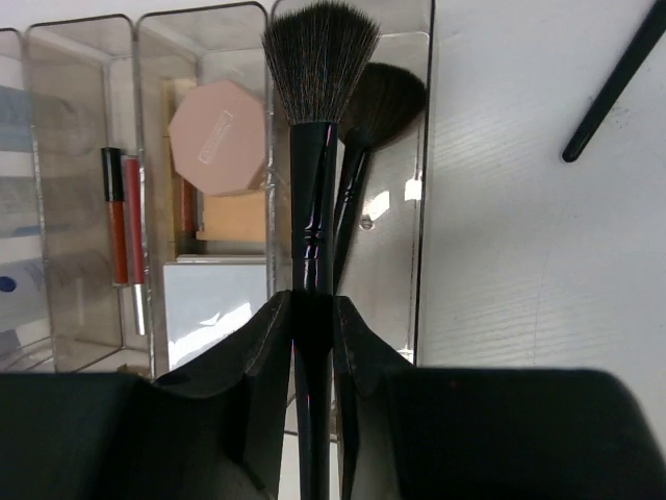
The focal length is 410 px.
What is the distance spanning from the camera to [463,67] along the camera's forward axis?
0.753 feet

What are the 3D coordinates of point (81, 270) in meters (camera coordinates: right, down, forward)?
(-0.178, 0.010, 0.290)

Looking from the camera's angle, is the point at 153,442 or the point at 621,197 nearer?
the point at 153,442

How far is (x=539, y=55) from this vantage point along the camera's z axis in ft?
0.714

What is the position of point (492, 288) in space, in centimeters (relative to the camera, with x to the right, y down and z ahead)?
(9.8, 1.9, 24.3)

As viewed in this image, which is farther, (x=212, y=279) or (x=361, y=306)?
(x=361, y=306)

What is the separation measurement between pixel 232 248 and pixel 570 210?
0.212 metres

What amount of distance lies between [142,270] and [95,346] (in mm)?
71

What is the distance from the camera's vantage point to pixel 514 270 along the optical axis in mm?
238

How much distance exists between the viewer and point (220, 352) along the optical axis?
3.56 inches

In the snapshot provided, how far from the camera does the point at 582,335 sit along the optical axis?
233 mm

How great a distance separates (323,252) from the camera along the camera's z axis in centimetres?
13.2

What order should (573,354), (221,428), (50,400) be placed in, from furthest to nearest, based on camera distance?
(573,354)
(221,428)
(50,400)

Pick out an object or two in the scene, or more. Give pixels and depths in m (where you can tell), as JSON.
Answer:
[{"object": "organizer", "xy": [129, 103]}, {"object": "pink compact", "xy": [214, 136], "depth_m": 0.233}, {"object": "fluffy brush", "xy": [313, 199], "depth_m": 0.129}, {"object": "tray", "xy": [425, 156], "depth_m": 0.241}]

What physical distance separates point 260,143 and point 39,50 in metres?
0.154

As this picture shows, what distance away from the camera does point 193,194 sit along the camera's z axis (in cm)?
27.6

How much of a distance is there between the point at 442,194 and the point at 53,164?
0.250 m

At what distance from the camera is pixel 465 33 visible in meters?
0.227
